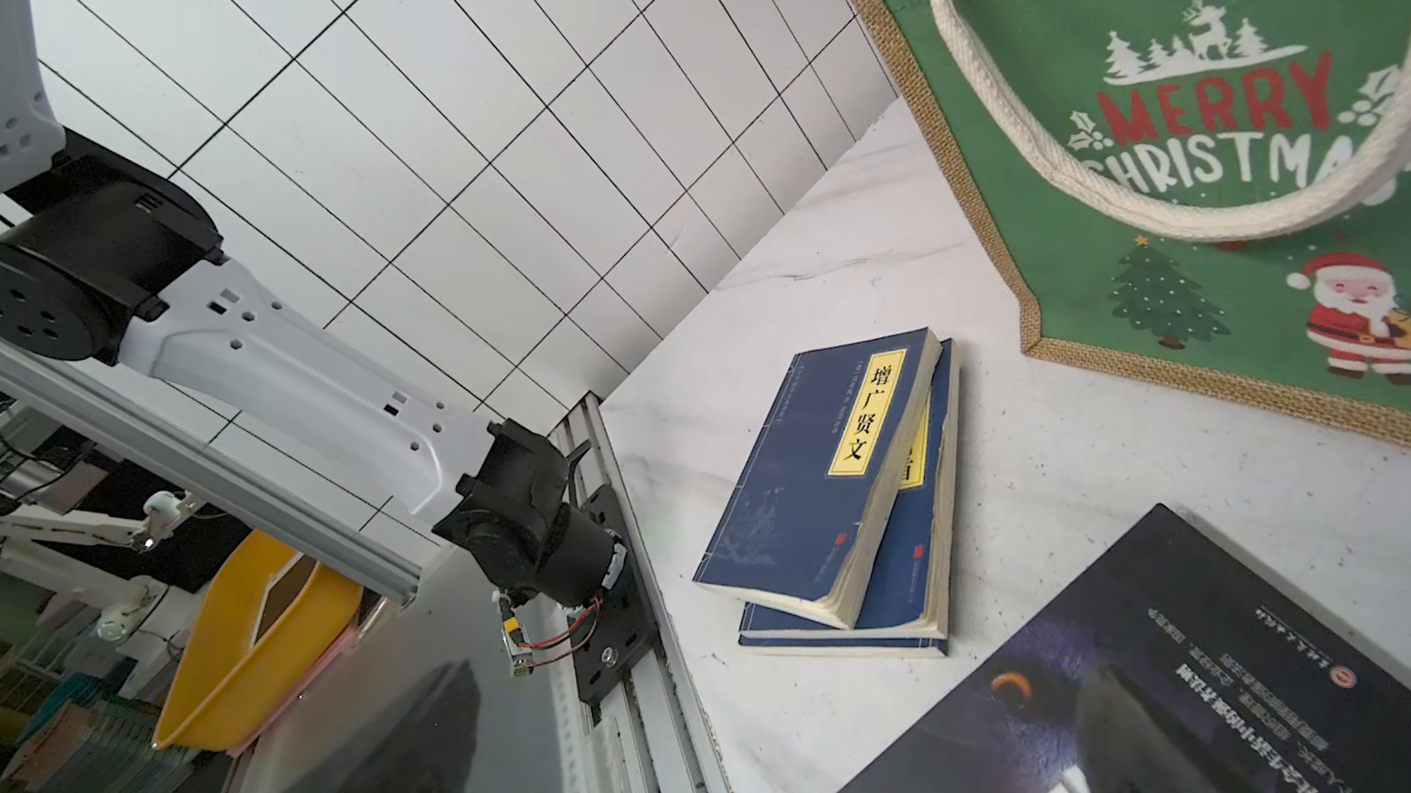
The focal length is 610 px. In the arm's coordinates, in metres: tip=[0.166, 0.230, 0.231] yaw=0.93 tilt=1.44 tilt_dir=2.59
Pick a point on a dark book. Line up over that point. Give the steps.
Dark book: at (1254, 745)
Spot straight below the gripper: below the image
Offset right in the image ≈ 0.065 m
Offset up in the image ≈ 0.051 m
Image right, in the arm's axes = (cos(yaw), sin(yaw)) = (cos(0.93), sin(0.93)) = (0.598, 0.802)
Image up, in the arm's axes = (-sin(yaw), cos(yaw)) = (-0.802, 0.598)
Move = offset right · image right + offset up · image up = 0.065 · (0.598, 0.802) + 0.051 · (-0.802, 0.598) = (-0.002, 0.083) m
New position = tip + move = (0.166, 0.230) + (-0.002, 0.083) = (0.164, 0.313) m
Length of the move = √((-0.002)² + 0.083²) = 0.083 m
Already lined up (within 0.02 m)? 0.083 ≥ 0.02, so no
